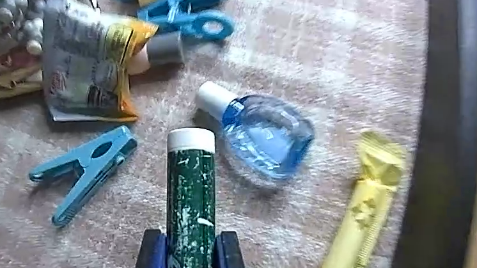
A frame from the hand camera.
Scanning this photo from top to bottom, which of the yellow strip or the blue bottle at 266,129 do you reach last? the yellow strip
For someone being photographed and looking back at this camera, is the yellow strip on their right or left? left
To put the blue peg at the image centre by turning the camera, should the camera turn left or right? left
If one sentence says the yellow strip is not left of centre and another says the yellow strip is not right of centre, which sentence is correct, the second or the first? the first
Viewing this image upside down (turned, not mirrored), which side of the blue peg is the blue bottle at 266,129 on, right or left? left
